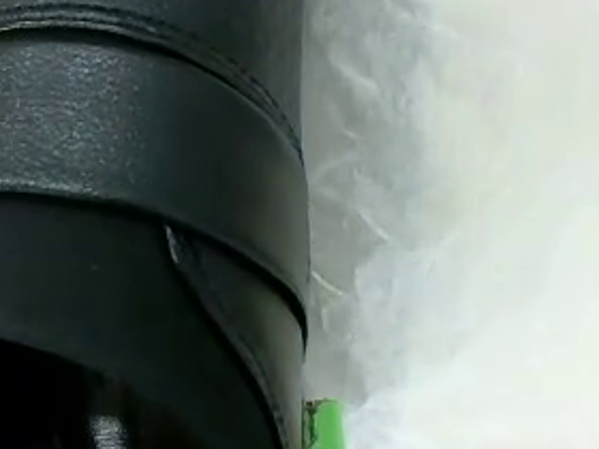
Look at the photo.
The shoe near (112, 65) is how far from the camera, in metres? 0.091 metres.
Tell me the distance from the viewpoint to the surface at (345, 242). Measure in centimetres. 18.3 centimetres.
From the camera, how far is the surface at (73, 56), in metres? 0.090 metres.
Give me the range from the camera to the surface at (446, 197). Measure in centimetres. 18.1 centimetres.
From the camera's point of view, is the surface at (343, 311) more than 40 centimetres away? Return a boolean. False
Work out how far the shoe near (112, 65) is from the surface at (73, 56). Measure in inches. 0.2 inches.
